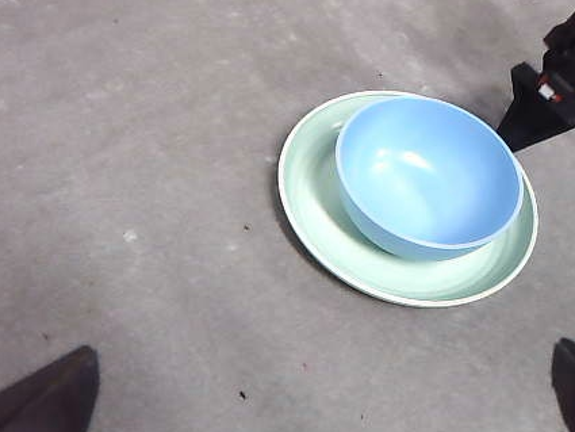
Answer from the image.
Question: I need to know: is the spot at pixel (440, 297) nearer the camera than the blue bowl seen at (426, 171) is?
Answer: Yes

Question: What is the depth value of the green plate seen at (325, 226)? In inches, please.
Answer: 17.6 in

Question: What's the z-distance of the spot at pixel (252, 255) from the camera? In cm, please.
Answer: 43.3 cm

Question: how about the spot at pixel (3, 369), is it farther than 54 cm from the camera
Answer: No

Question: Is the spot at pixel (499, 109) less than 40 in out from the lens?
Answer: Yes

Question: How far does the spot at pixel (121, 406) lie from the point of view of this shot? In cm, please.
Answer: 36.6 cm

